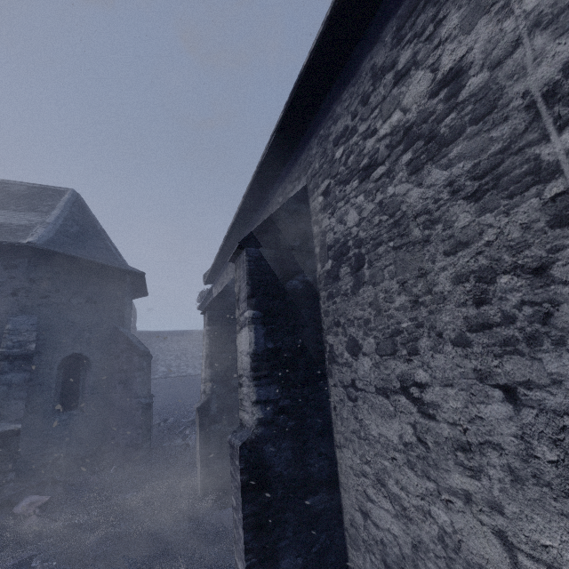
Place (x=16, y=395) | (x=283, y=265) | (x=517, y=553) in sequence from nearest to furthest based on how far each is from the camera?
(x=517, y=553) → (x=283, y=265) → (x=16, y=395)

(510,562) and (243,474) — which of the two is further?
(243,474)

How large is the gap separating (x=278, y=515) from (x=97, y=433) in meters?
9.44

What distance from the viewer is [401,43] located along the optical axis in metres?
2.86

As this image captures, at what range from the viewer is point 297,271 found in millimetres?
4160

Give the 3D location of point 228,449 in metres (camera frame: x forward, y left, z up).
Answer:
(7.06, 1.40, -4.09)

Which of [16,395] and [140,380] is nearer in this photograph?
[16,395]

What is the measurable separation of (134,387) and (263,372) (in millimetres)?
8923

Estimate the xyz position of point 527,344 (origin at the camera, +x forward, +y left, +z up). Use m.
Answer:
(1.79, -1.53, -0.38)

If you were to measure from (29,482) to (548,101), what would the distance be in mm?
11822

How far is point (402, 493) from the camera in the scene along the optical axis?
2.65m

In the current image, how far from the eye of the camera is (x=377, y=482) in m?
2.96

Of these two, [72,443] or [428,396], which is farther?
[72,443]

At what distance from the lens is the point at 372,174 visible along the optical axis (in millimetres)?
3180

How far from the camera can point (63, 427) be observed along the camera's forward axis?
8938 mm

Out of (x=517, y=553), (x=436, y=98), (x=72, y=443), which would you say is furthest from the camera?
(x=72, y=443)

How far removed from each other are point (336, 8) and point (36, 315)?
1077 cm

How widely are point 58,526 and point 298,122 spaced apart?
8.79 metres

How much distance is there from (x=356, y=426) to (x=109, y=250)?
482 inches

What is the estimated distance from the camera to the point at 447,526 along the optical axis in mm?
2234

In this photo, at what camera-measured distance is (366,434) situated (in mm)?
3129

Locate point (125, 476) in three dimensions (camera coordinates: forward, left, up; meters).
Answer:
(8.48, 4.73, -5.73)

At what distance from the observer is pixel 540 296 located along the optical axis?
5.71ft
